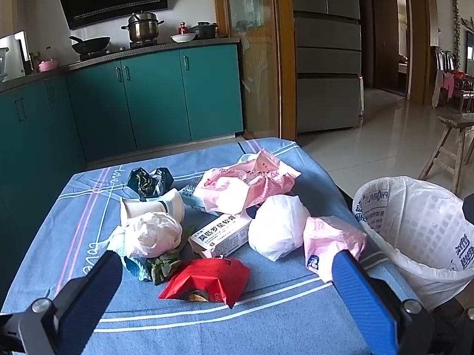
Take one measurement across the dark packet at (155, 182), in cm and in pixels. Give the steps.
Real span ≈ 8.4 cm
Endpoints: (126, 183), (173, 182)
Span in pixels = √((173 - 126)² + (183 - 182)²) = 47 px
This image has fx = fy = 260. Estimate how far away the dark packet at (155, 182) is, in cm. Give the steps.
Depth = focal length · real span / span in pixels = 260 · 8.4 / 47 = 46.5 cm
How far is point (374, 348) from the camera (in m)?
0.061
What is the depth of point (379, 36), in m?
3.625
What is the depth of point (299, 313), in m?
0.231
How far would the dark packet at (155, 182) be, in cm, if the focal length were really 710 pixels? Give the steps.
Depth = focal length · real span / span in pixels = 710 · 8.4 / 47 = 126.9 cm
